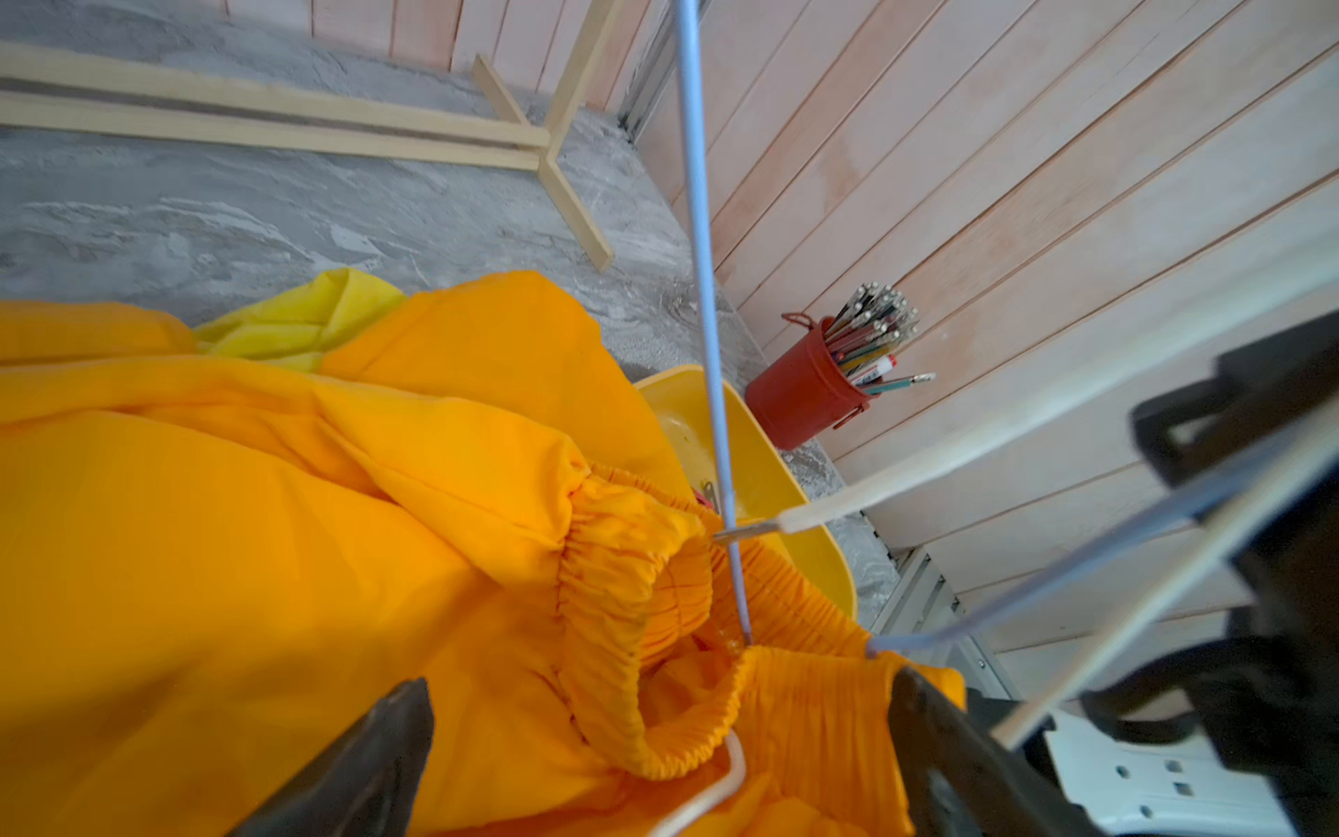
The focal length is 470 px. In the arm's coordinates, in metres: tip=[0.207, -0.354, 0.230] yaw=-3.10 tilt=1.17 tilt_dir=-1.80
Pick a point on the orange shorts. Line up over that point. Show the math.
Orange shorts: pixel (288, 545)
Spot straight below the gripper: (570, 717)
Gap right in the picture ≈ -0.075 m
Gap up in the picture ≈ 0.029 m
Picture right, in the arm's axes = (cos(yaw), sin(yaw)) = (cos(-3.10), sin(-3.10)) = (-0.999, -0.042)
Picture up, in the arm's axes = (-sin(yaw), cos(yaw)) = (0.042, -0.999)
Move = gap right × picture right + gap up × picture up = -0.075 × (-0.999, -0.042) + 0.029 × (0.042, -0.999) = (0.076, -0.026) m
Target = tip + move = (0.207, -0.354) + (0.076, -0.026) = (0.283, -0.380) m
Distance to move = √(0.076² + (-0.026)²) = 0.080 m
Lined up to begin with (within 0.02 m)? 0.080 ≥ 0.02, so no
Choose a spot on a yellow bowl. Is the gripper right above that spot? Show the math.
Yellow bowl: pixel (775, 469)
Spot straight below the gripper: (570, 717)
Gap right in the picture ≈ 0.226 m
Gap up in the picture ≈ 0.201 m
Picture right, in the arm's axes = (cos(yaw), sin(yaw)) = (cos(-3.10), sin(-3.10)) = (-0.999, -0.042)
Picture up, in the arm's axes = (-sin(yaw), cos(yaw)) = (0.042, -0.999)
Move = gap right × picture right + gap up × picture up = 0.226 × (-0.999, -0.042) + 0.201 × (0.042, -0.999) = (-0.217, -0.210) m
Target = tip + move = (0.207, -0.354) + (-0.217, -0.210) = (-0.010, -0.564) m
Distance to move = √((-0.217)² + (-0.210)²) = 0.302 m
Lined up (within 0.02 m)? 0.302 ≥ 0.02, so no
